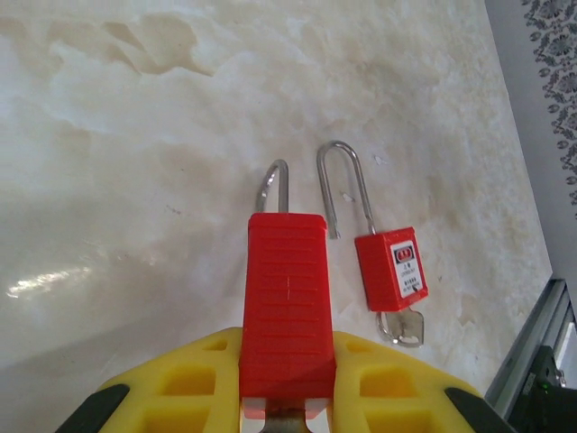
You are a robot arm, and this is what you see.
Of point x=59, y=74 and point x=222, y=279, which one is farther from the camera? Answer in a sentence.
I'd go with point x=222, y=279.

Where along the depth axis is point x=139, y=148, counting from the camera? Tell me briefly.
Looks like 13.3 centimetres.

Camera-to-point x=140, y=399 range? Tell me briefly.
6.1 centimetres from the camera.

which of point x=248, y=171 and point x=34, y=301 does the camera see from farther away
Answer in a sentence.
The more distant is point x=248, y=171.

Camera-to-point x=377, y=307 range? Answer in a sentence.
I'd say 20.7 centimetres.

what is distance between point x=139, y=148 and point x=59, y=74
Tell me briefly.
~3.4 centimetres

